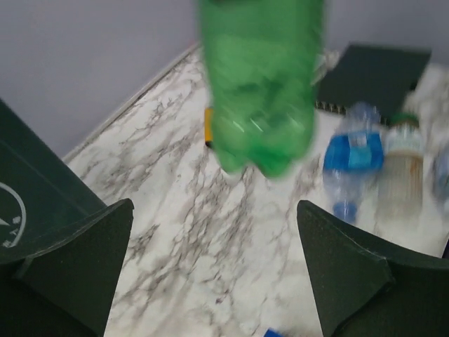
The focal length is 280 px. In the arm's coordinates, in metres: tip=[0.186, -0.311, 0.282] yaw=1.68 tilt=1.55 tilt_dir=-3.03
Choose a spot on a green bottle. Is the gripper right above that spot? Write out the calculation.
Green bottle: pixel (262, 43)
Spot straight below the gripper: (275, 313)
Error right in the picture ≈ 0.039 m, after correcting for the viewing angle (in raw pixels, the point is left of the landing spot)
Error up in the picture ≈ 0.039 m
Picture right, in the arm's axes = (cos(yaw), sin(yaw)) = (cos(1.68), sin(1.68)) = (-0.109, 0.994)
Picture up, in the arm's axes = (-sin(yaw), cos(yaw)) = (-0.994, -0.109)
Move = error right · picture right + error up · picture up = 0.039 · (-0.109, 0.994) + 0.039 · (-0.994, -0.109) = (-0.043, 0.035) m
Goal = tip + move = (0.186, -0.311) + (-0.043, 0.035) = (0.143, -0.276) m
Distance to move = √((-0.043)² + 0.035²) = 0.055 m
Lined up (within 0.02 m)? 0.055 ≥ 0.02, so no
